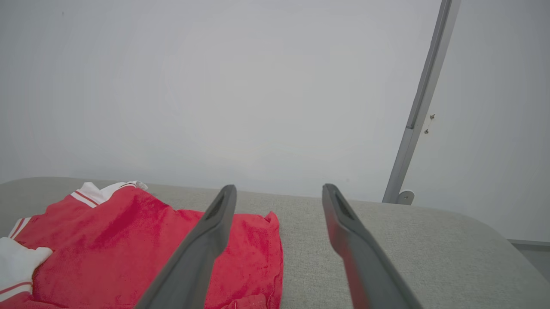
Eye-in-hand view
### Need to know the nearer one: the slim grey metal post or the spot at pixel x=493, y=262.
The spot at pixel x=493, y=262 is nearer the lens.

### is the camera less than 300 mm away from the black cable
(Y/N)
This photo doesn't show any black cable.

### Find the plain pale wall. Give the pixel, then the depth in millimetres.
x=215, y=86, 507 mm

